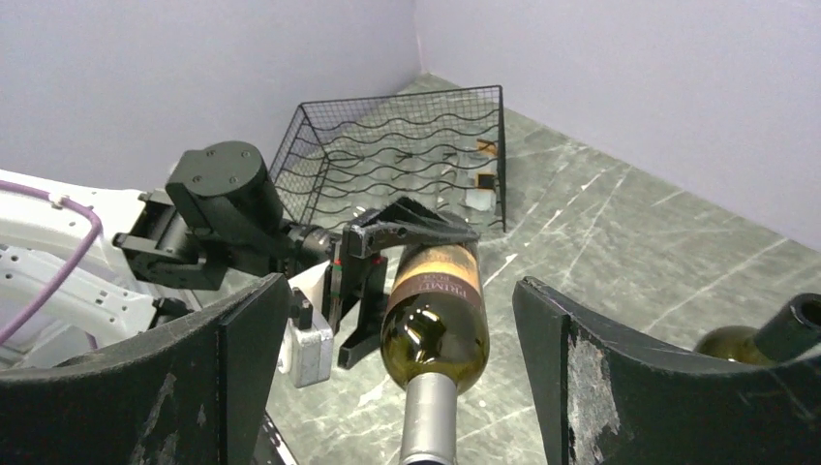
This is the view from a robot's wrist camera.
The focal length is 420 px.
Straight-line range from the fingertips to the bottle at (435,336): 11.8 centimeters.
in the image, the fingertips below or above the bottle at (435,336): Above.
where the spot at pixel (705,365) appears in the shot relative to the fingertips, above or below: Below.
